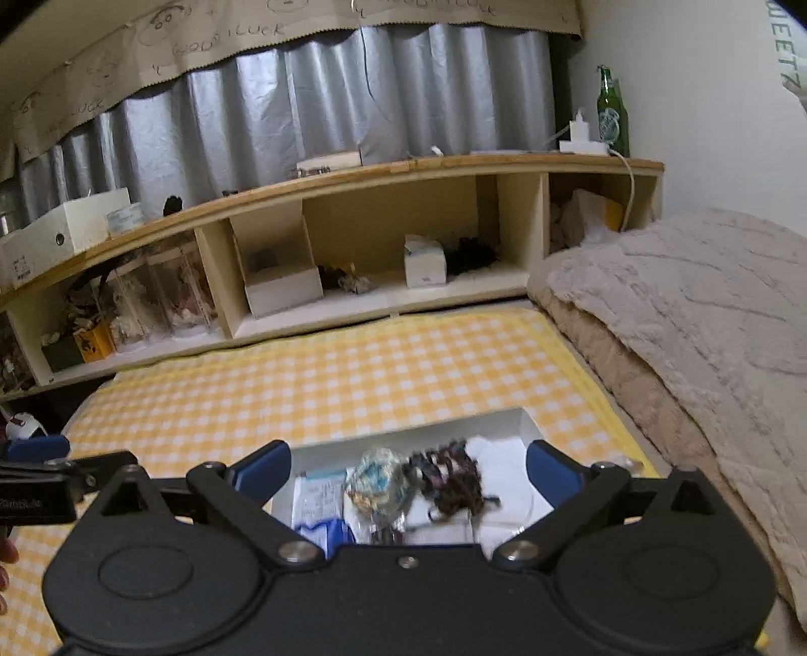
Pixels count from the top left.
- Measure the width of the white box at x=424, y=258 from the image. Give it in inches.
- 3.5 in
